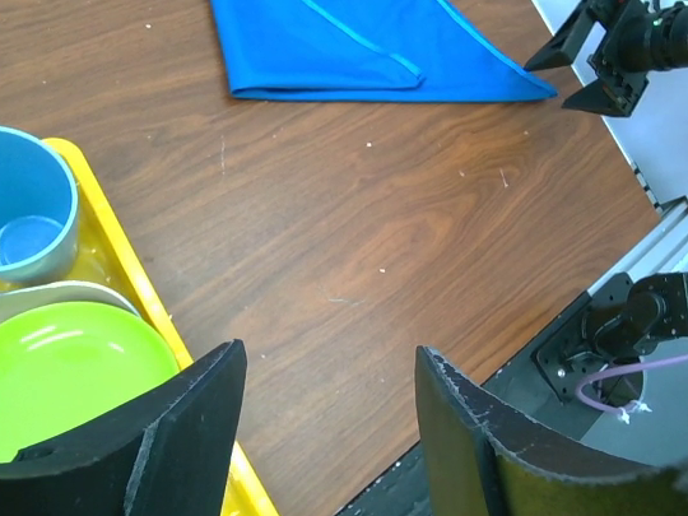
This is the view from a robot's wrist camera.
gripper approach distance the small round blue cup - 20.2 cm
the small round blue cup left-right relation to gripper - left
